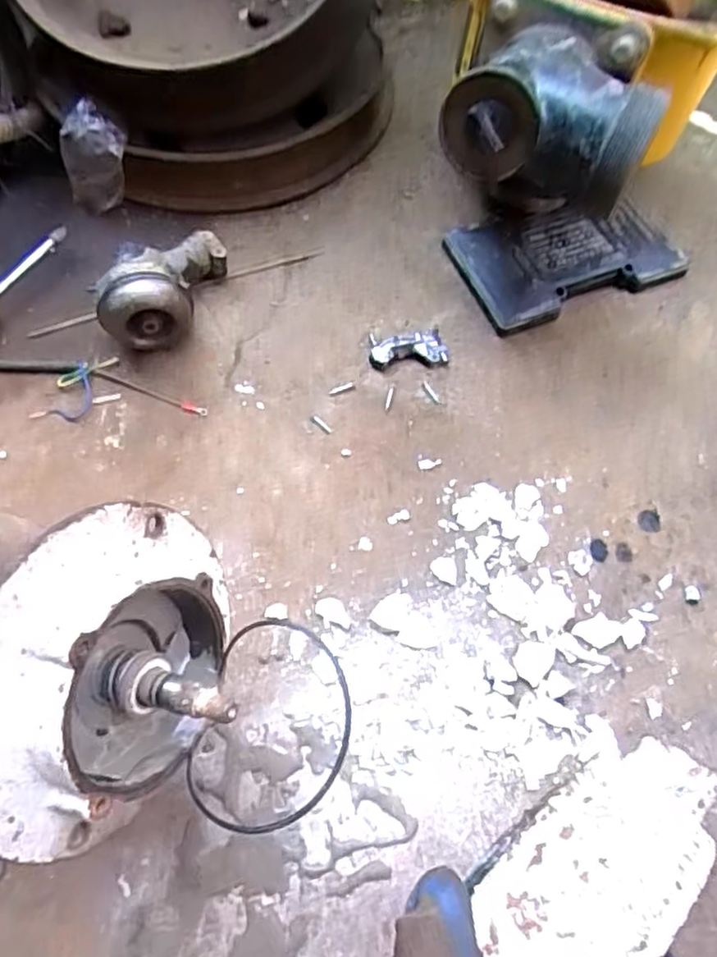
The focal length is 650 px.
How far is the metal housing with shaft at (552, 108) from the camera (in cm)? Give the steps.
Edges: (458, 77), (624, 189)
Physical size: about 14.0 cm
Apparent size = sqrt((624 - 458)^2 + (189 - 77)^2) = 200 px
Depth = focal length * physical size / apparent size = 650 * 14.0 / 200 = 45.5 cm
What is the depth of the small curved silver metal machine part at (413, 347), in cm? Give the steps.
Edges: (368, 355), (448, 349)
Physical size: about 6.9 cm
Apparent size = sqrt((448 - 368)^2 + (355 - 349)^2) = 80 px
Depth = focal length * physical size / apparent size = 650 * 6.9 / 80 = 56.1 cm
